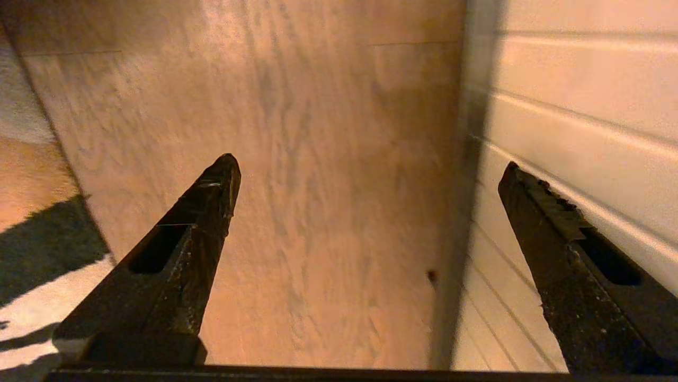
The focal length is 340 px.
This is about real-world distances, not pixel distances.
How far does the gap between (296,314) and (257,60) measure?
15.09 inches

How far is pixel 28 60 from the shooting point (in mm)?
342

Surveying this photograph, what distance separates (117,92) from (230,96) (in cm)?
11.9

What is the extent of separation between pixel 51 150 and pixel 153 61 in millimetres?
159

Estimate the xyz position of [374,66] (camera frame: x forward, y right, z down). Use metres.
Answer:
(0.401, 0.038, -0.147)

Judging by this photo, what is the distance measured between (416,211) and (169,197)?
1.090ft

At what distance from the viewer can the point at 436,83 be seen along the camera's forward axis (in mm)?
421

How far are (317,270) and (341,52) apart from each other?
1.004 feet

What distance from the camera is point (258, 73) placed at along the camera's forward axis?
0.383m

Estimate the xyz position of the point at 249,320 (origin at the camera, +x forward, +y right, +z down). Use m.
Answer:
(0.537, -0.146, 0.202)

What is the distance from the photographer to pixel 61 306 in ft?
1.521

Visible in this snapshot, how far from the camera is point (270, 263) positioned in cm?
49.7

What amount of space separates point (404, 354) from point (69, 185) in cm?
58.0

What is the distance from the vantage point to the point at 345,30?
379 mm

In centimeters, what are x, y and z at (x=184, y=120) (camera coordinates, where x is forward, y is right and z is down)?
(39.1, -18.1, -8.2)

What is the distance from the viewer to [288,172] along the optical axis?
1.442ft

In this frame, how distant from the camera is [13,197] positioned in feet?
1.295

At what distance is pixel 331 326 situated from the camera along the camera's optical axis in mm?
569
